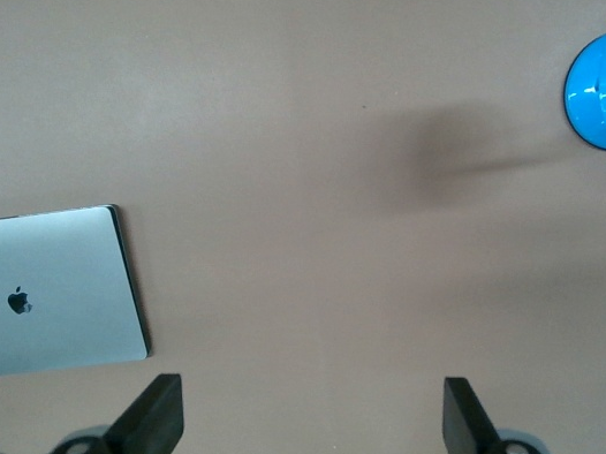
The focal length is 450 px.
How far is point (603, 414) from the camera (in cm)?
61.2
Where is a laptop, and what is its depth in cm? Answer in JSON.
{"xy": [55, 294], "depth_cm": 58.3}
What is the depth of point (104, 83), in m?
0.542
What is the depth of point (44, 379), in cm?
61.4
